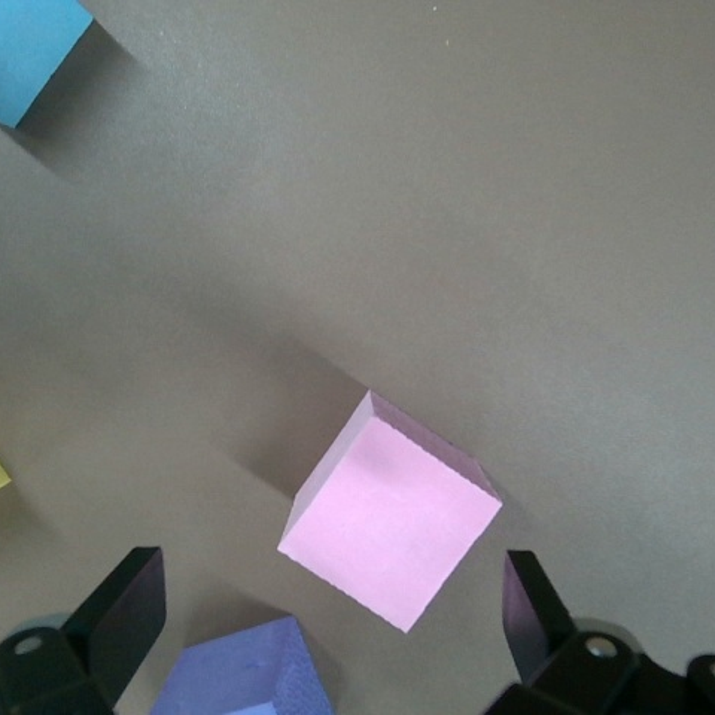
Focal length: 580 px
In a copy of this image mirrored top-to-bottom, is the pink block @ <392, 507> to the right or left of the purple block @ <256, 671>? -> right
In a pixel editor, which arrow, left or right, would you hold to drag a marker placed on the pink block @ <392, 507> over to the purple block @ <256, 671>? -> left
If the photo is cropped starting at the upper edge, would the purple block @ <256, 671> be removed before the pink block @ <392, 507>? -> no
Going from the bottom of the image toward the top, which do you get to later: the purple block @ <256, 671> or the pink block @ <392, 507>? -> the pink block
